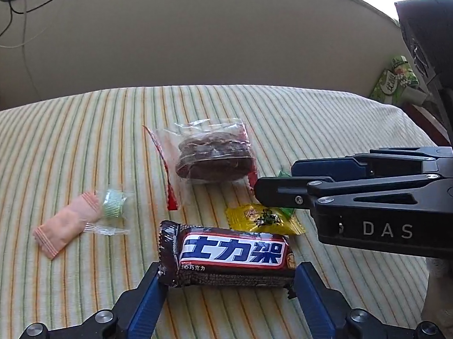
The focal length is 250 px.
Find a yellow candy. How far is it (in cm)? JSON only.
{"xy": [265, 219], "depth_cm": 15.5}
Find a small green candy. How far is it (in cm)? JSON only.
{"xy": [114, 203], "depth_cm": 13.2}
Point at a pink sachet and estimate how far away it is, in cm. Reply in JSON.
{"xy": [66, 230], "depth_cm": 12.5}
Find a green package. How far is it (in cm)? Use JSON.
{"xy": [395, 79], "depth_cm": 66.4}
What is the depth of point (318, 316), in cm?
8.2
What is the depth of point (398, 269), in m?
0.158
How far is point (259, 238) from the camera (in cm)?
12.6
